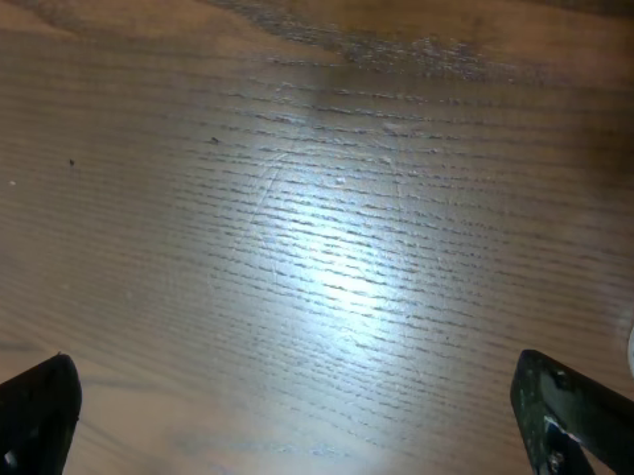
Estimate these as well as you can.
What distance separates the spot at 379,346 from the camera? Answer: The spot at 379,346 lies at roughly 178 millimeters from the camera.
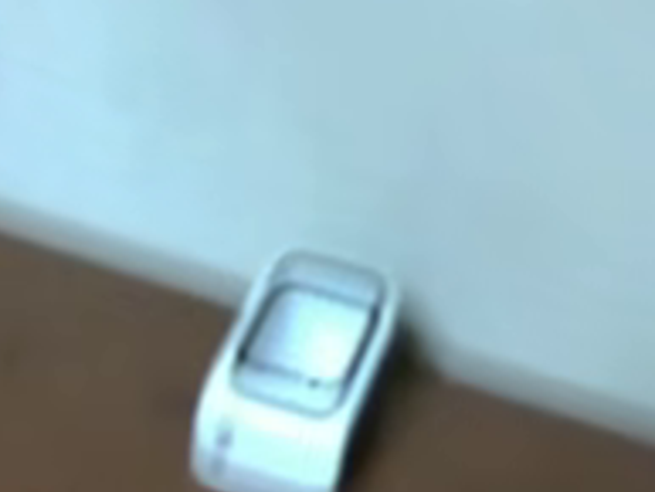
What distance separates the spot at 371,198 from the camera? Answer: The spot at 371,198 lies at roughly 730 millimeters from the camera.
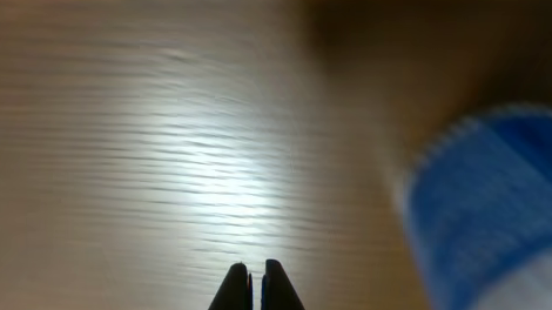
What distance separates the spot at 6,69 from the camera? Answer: The spot at 6,69 lies at roughly 139 millimeters from the camera.
